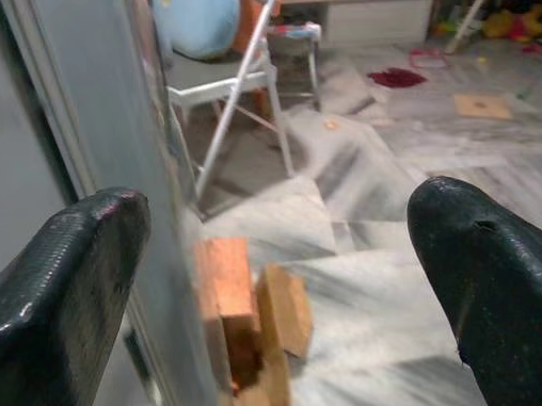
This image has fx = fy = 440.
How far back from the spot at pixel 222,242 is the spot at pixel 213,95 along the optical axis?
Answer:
0.145m
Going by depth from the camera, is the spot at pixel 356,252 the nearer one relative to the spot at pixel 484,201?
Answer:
No
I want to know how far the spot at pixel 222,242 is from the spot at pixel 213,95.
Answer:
0.377m
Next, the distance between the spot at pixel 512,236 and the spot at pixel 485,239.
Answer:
0.004m
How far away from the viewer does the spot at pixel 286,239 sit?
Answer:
1.160m
